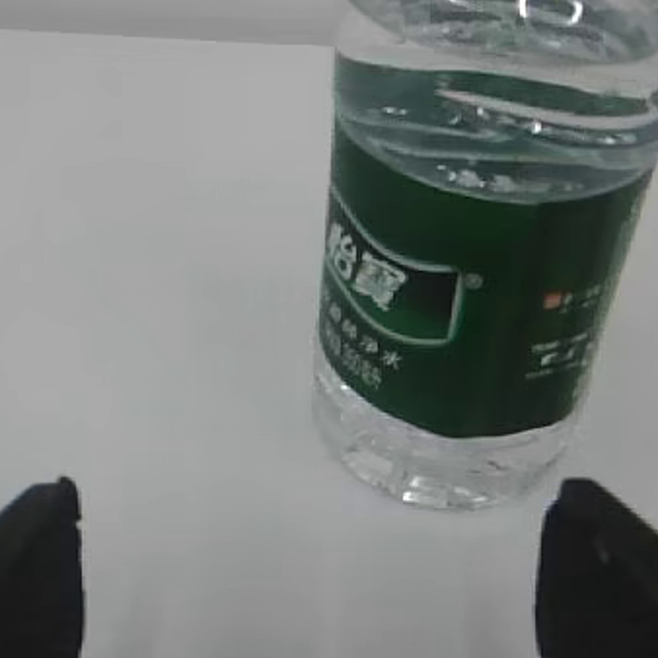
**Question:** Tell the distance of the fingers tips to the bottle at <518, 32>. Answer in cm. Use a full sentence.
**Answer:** From the end effector fingertips to the bottle at <518, 32> it is 7.9 cm.

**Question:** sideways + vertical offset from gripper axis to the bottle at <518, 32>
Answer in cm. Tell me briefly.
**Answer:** Go 3.3 cm right and 5.4 cm up.

